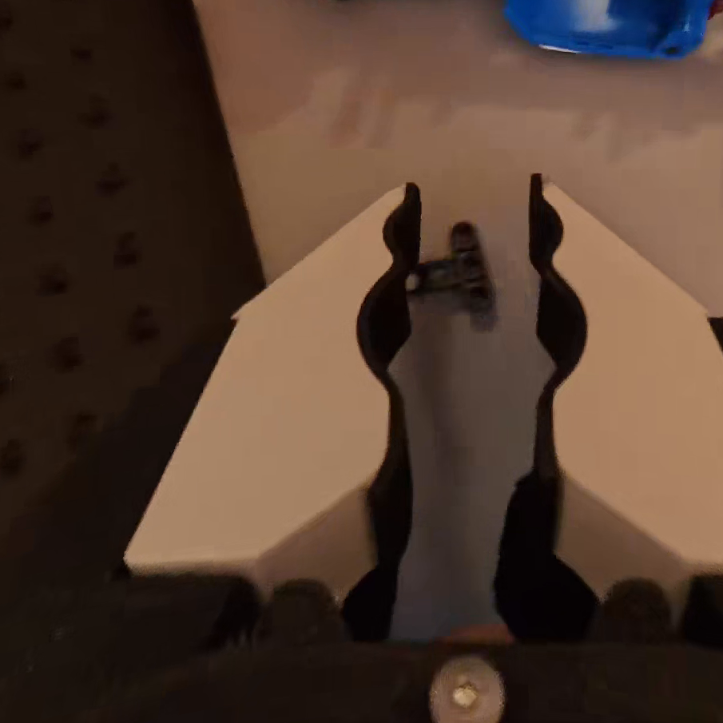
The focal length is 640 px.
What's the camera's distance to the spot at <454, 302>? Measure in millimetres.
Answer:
167
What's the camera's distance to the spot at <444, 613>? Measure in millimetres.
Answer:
170
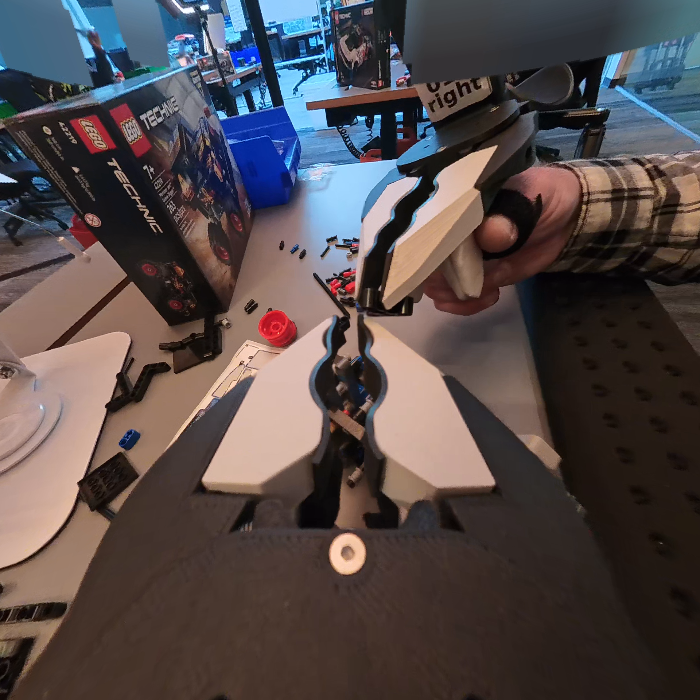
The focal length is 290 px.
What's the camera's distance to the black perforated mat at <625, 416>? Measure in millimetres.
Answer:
179
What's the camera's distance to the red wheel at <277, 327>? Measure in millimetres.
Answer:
289
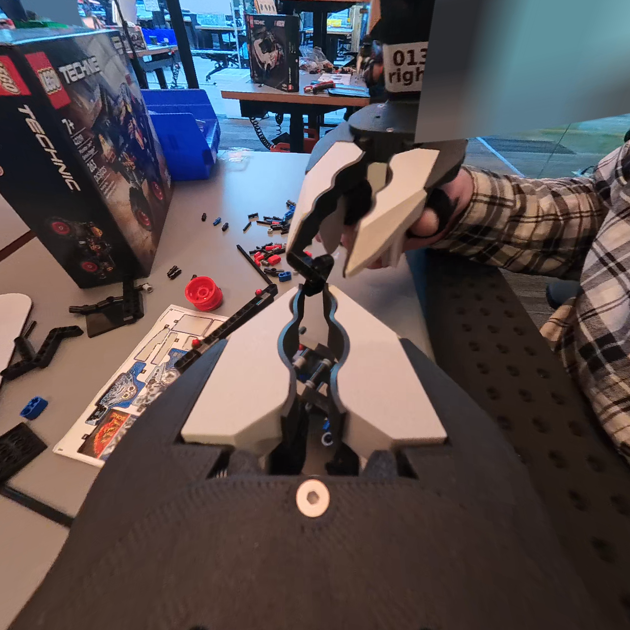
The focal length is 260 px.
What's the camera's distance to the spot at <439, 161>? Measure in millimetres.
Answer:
152
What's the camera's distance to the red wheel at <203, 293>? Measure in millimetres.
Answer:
271
